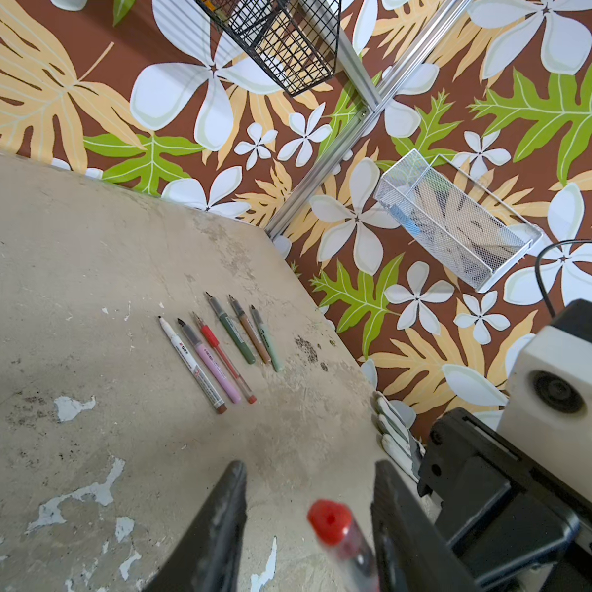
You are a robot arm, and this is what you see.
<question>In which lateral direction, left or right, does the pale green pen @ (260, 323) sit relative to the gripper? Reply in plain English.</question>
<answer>Left, judging by the image.</answer>
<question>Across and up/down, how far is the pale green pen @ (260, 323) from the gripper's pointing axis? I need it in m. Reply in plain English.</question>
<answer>The in-plane displacement from the gripper axis to the pale green pen @ (260, 323) amounts to 0.079 m to the left and 0.196 m down.</answer>
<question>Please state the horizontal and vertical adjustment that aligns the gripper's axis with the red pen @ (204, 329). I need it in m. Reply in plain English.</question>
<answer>Aligning the claw with the red pen @ (204, 329) in the end effector's frame takes 0.136 m to the left and 0.147 m down.</answer>
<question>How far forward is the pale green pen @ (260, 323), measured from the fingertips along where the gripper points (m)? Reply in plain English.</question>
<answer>The pale green pen @ (260, 323) is 0.394 m ahead.</answer>
